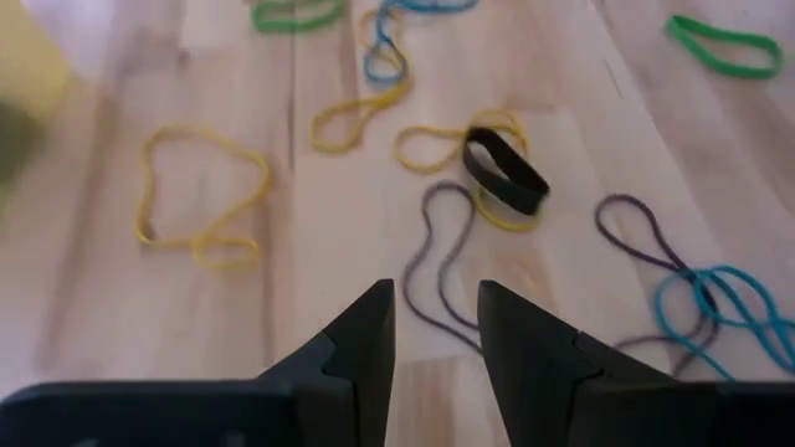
Horizontally, the yellow bin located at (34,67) is offset from the gripper to the left.
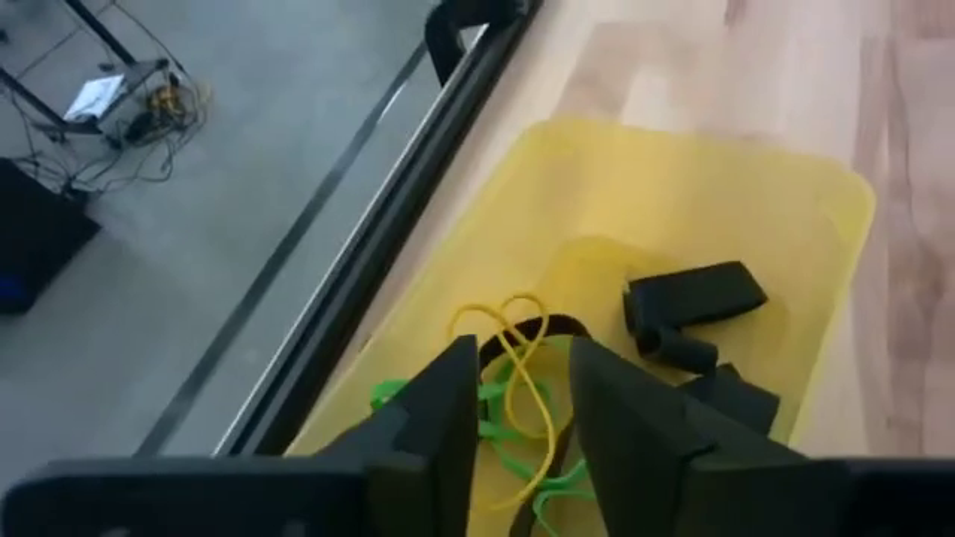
Horizontally, the yellow bin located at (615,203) is offset from the gripper to the right.
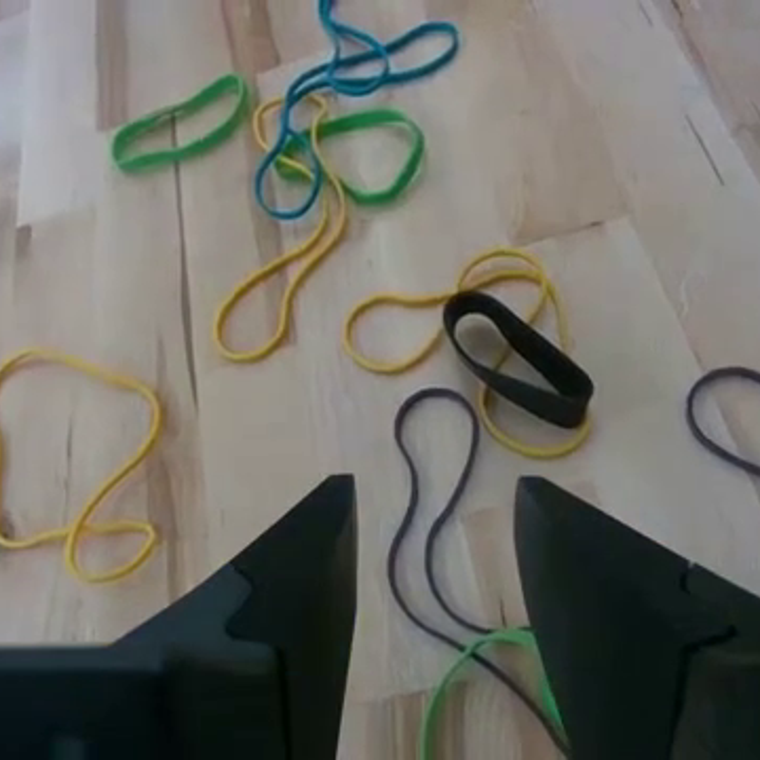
Horizontally, the black strip located at (560,408) is offset from the gripper to the right.
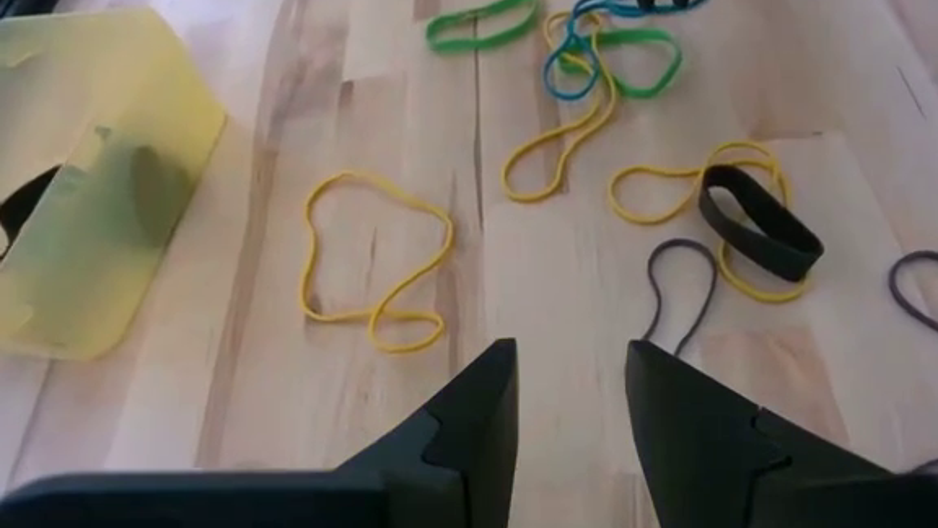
Horizontally, the yellow bin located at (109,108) is offset from the gripper to the left.
